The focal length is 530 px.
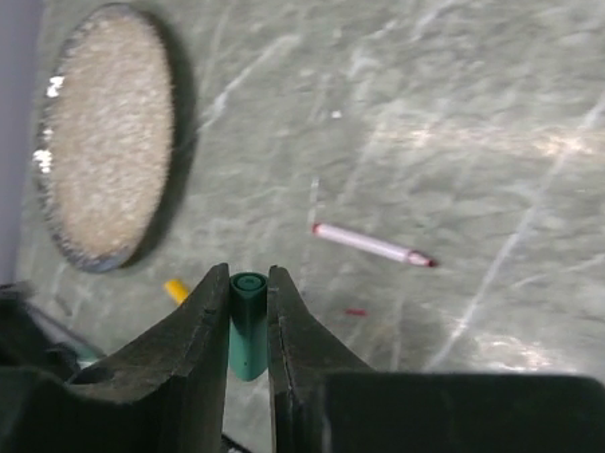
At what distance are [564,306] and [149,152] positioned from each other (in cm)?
36.0

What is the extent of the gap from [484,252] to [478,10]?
0.133 metres

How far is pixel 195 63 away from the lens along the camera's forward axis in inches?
17.86

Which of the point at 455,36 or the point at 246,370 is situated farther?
the point at 455,36

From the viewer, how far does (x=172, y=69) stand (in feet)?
1.556

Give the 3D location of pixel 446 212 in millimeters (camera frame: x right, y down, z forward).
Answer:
(81, -8, 303)

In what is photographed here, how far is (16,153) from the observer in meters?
0.701

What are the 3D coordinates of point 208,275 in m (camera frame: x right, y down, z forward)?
(-0.024, 0.013, 0.135)

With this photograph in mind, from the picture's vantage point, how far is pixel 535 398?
35mm

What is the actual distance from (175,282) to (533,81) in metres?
0.316

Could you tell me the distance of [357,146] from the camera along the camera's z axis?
1.123 ft

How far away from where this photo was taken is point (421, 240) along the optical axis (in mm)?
313

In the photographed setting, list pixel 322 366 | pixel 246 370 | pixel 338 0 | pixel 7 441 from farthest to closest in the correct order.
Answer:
pixel 338 0 → pixel 246 370 → pixel 322 366 → pixel 7 441

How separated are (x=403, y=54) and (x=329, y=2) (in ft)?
0.247

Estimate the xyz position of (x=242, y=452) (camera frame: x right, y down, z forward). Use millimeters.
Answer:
(-47, 174, 407)

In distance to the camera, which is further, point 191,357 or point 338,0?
point 338,0

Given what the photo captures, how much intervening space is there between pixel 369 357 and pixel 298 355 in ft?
0.852

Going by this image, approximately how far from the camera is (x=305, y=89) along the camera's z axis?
372 millimetres

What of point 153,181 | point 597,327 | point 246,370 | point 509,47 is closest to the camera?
point 246,370

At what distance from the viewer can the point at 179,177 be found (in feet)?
1.522

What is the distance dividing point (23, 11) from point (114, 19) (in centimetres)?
26.1

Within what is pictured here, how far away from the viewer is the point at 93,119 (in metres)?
0.550
